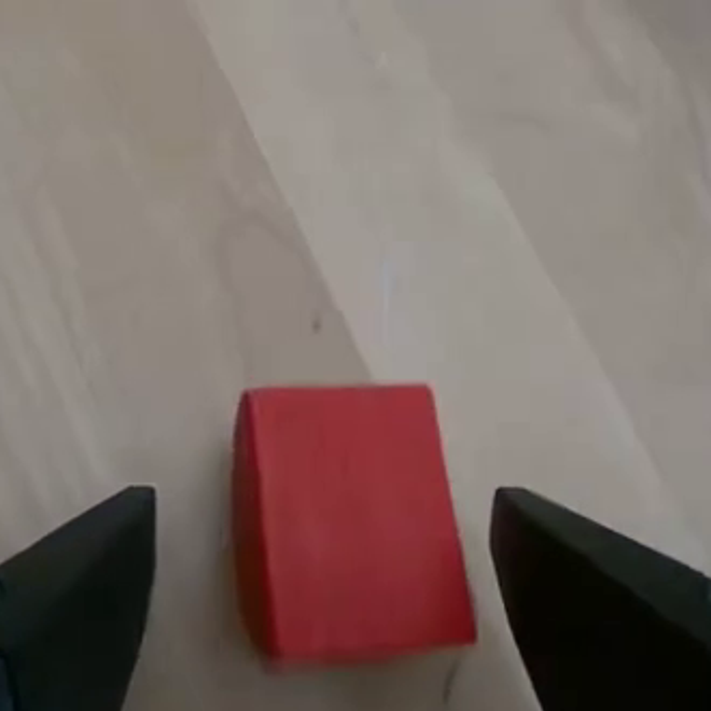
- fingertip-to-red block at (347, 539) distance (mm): 15
